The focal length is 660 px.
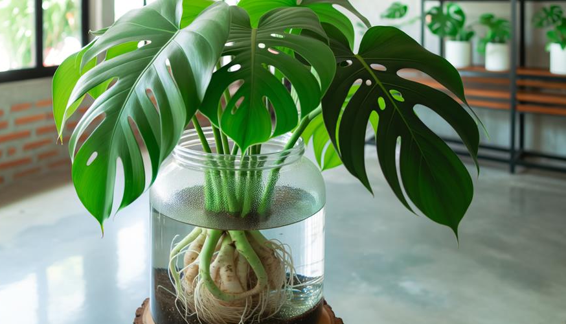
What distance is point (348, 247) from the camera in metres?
3.06

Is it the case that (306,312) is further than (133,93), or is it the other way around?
(306,312)

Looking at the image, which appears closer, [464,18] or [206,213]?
[206,213]

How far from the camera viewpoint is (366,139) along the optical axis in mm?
5601

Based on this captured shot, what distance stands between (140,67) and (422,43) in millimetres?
4389

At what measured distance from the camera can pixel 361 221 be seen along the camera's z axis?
344 cm

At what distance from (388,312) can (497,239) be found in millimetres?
1049

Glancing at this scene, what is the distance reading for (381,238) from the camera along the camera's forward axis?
3.20m

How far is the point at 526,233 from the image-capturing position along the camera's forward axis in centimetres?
330

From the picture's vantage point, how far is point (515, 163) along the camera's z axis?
4.52m

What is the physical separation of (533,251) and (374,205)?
0.94m

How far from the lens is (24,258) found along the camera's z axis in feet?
9.28

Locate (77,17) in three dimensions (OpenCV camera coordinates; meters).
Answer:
(-1.38, -0.97, 4.42)

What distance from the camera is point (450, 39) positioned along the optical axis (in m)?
5.01

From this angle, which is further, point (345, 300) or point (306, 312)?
point (345, 300)

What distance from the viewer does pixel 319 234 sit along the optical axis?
1239 mm

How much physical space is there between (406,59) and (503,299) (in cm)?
173

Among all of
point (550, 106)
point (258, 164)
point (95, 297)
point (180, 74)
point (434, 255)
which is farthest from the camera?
point (550, 106)

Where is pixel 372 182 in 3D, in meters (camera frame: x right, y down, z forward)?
(0.58, 0.13, 4.27)

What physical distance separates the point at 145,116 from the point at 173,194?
0.28 m

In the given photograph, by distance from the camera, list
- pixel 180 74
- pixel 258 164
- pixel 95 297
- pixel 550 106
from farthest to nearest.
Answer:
pixel 550 106 > pixel 95 297 > pixel 258 164 > pixel 180 74

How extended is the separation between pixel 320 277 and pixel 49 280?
67.4 inches

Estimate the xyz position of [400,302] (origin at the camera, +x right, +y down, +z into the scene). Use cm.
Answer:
(44, 53, 249)
